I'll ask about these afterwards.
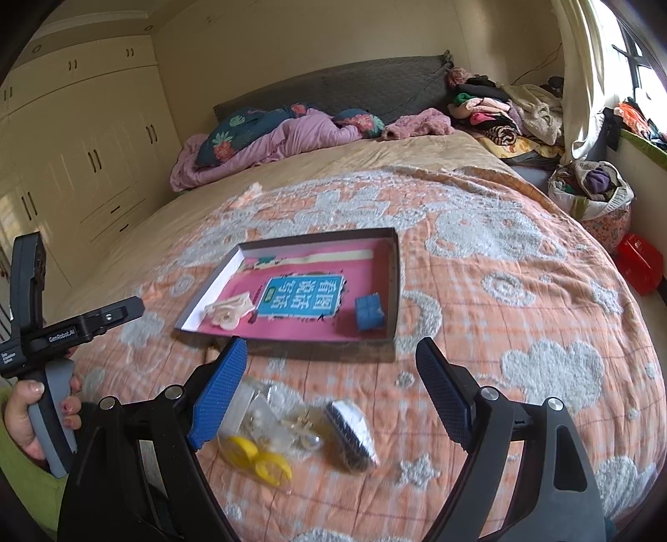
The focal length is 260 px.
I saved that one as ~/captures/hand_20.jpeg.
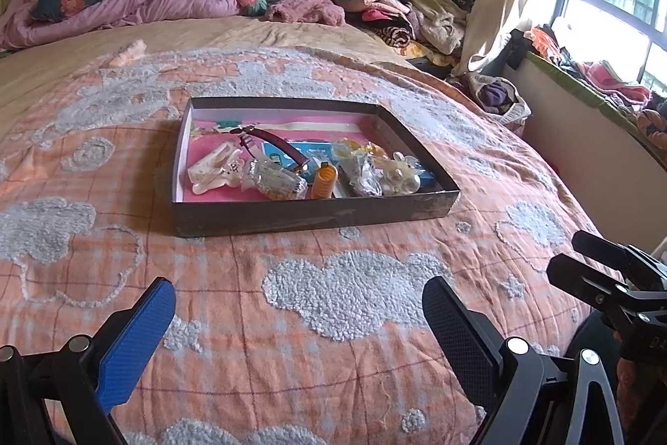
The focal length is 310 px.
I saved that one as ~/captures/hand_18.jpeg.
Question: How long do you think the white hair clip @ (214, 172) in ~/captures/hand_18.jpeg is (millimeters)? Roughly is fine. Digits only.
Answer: 59

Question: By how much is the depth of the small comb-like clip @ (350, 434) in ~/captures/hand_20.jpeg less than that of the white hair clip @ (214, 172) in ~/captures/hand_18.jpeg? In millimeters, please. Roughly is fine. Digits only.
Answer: 107

